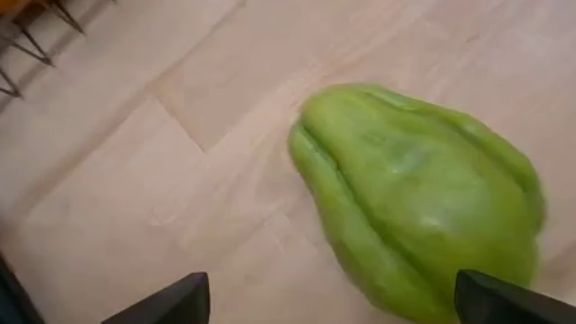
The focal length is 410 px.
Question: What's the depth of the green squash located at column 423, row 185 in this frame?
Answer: About 0.137 m

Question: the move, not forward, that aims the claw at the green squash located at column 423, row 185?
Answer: Right by 0.034 m and up by 0.020 m

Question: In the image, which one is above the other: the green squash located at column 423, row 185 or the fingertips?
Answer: The green squash located at column 423, row 185

